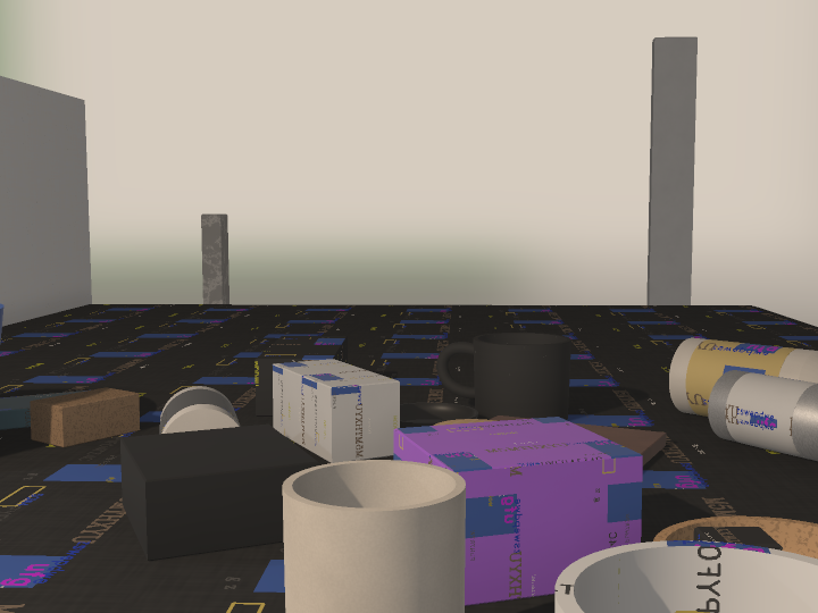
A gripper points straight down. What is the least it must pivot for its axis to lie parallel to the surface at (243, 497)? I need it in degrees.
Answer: 0°.
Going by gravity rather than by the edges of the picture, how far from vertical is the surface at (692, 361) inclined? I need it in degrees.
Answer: 32°.
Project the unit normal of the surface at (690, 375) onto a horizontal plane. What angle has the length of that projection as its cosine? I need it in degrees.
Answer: 11°.
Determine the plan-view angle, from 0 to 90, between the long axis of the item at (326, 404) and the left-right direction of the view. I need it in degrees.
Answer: 62°.
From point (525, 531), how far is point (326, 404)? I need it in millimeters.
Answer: 252 millimetres.
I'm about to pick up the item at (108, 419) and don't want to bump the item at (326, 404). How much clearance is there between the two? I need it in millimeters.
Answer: 101 millimetres.
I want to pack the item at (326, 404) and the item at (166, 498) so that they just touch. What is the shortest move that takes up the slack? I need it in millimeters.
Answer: 63 millimetres.
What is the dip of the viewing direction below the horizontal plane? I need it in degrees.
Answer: 6°.
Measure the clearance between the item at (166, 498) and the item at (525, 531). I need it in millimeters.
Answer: 39 millimetres.
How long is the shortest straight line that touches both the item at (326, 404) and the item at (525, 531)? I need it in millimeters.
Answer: 159 millimetres.
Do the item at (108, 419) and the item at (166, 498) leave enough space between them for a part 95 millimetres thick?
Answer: Yes.
